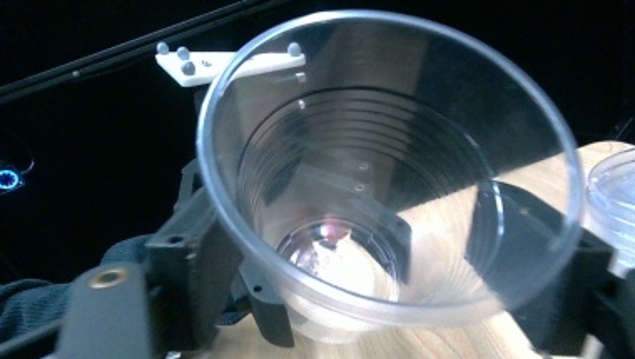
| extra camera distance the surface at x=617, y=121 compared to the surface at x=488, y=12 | 19 centimetres |
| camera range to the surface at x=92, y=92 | 95 centimetres |
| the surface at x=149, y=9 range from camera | 90 centimetres |
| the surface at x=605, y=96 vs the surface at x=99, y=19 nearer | The surface at x=99, y=19 |
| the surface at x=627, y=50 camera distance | 108 centimetres |
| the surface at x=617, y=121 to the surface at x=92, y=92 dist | 159 centimetres |
